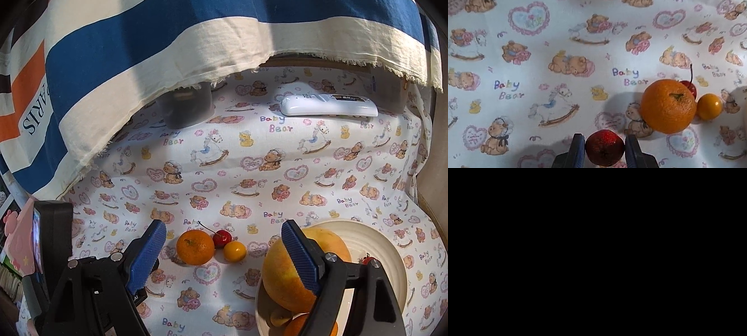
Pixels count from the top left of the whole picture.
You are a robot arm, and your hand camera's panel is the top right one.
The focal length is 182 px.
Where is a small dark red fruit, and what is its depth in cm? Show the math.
Location: (604, 151)
Edges: (590, 161), (617, 135)
Span in pixels = √((617 − 590)² + (161 − 135)²) = 37 px
Actual span ≈ 2.5 cm
Depth = focal length × actual span / span in pixels = 182 × 2.5 / 37 = 12.3 cm
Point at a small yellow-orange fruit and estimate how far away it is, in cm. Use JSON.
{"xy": [709, 106], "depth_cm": 15.8}
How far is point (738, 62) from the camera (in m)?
0.248
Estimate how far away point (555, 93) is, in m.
0.176
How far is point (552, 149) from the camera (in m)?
0.143
